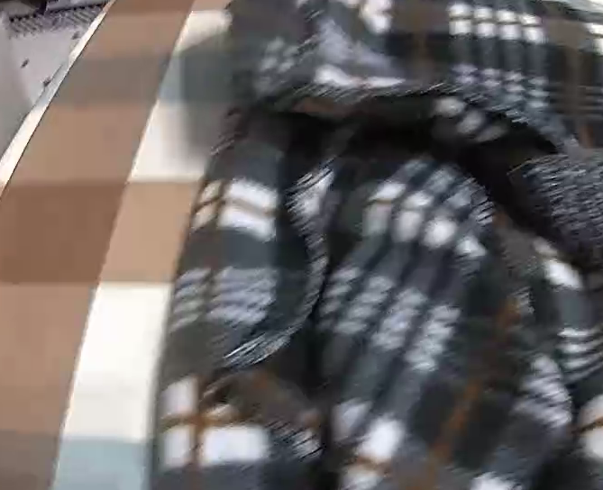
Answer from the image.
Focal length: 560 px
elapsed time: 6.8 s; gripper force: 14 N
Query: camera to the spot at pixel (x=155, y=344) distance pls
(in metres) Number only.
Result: 0.189
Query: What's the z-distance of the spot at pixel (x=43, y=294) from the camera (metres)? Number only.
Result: 0.201
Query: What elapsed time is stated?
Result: The stated elapsed time is 6.8 s.
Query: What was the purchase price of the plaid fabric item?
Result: The purchase price cannot be determined from the photo.
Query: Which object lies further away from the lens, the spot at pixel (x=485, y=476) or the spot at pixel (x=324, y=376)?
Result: spot at pixel (x=324, y=376)
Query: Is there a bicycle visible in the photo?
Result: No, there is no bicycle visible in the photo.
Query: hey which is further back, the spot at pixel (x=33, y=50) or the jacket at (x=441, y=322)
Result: spot at pixel (x=33, y=50)
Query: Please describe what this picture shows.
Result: The picture shows a blurry, close view of crumpled dark plaid fabric with white and brown lines, lying on a surface with a brown, cream and pale blue checked pattern.
